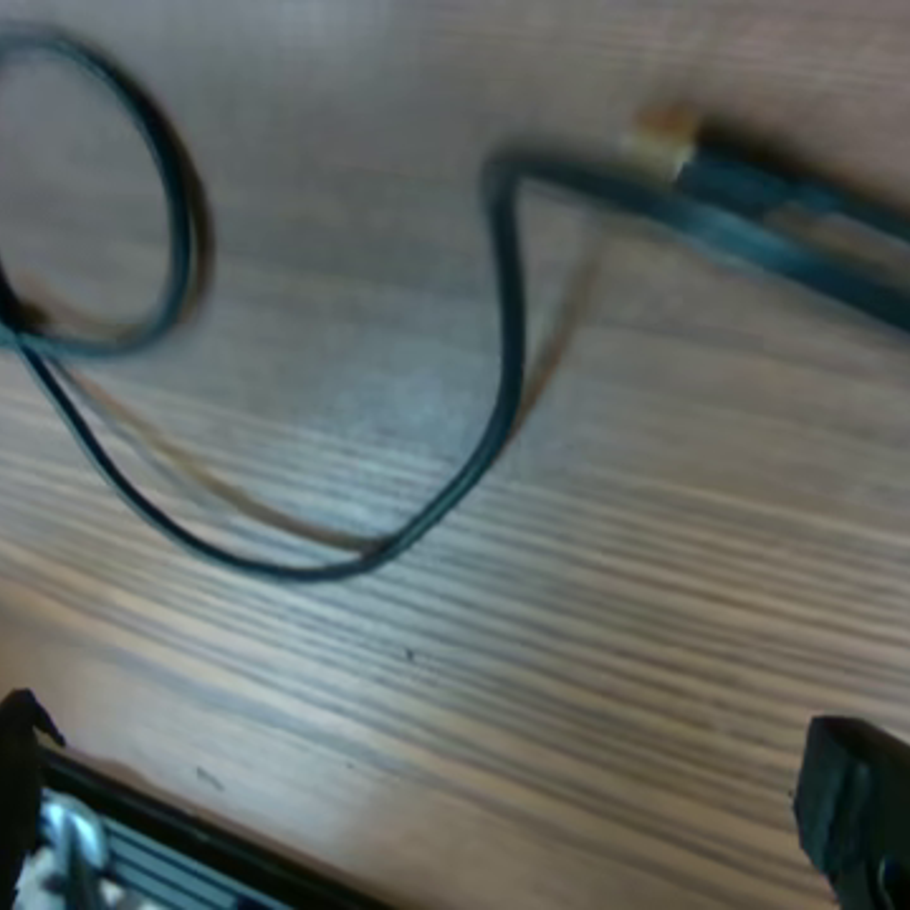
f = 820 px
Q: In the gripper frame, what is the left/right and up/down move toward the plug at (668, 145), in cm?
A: Shift 4.7 centimetres to the right and 5.9 centimetres up.
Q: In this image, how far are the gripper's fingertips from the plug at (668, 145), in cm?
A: That's about 13.0 centimetres.
